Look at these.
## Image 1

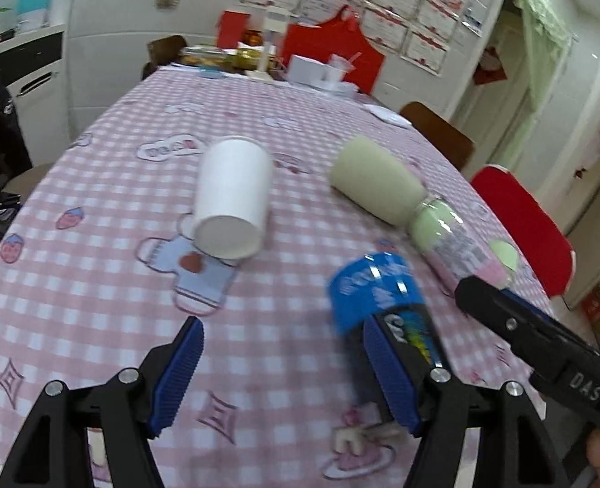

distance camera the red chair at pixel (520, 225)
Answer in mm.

641 millimeters

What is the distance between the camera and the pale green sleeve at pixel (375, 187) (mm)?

303 millimeters

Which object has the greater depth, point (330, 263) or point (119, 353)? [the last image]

point (330, 263)

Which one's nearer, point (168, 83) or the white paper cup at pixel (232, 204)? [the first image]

the white paper cup at pixel (232, 204)

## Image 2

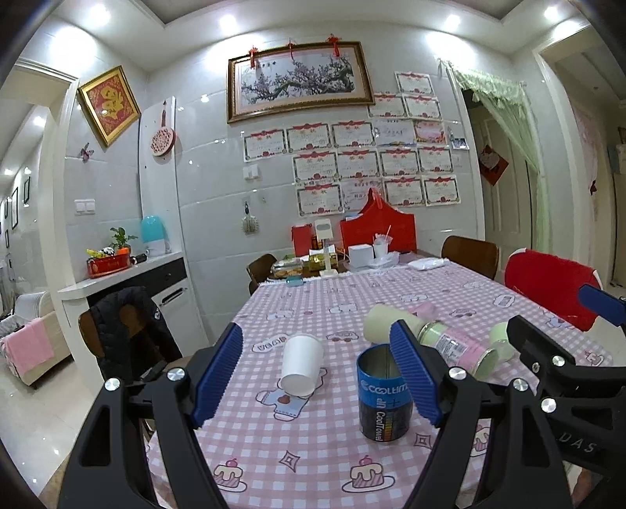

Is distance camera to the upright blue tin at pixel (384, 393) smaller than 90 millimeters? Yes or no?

no

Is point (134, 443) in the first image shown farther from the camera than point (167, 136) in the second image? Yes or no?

no

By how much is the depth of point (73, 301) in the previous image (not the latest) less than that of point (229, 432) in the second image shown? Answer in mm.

111 millimeters

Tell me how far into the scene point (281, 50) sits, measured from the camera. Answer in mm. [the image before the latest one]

987 millimeters

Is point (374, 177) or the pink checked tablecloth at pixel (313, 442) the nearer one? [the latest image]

the pink checked tablecloth at pixel (313, 442)

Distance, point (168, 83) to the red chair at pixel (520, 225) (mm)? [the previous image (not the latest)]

1004 millimeters

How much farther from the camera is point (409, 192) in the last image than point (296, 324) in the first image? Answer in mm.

1210 millimeters

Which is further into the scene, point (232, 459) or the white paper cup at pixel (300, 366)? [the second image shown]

the white paper cup at pixel (300, 366)

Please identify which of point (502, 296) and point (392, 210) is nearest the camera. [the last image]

point (502, 296)

